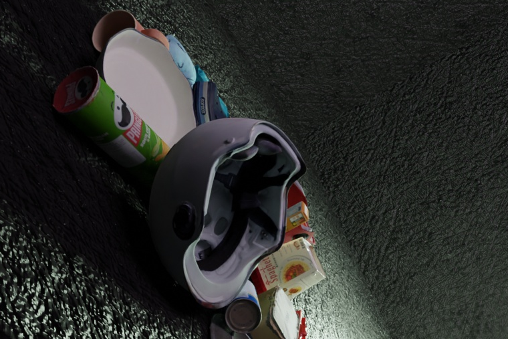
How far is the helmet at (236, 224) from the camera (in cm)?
84.5
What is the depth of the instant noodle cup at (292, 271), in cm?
122.3
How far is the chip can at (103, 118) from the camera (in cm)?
84.5
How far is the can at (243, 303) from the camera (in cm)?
93.7
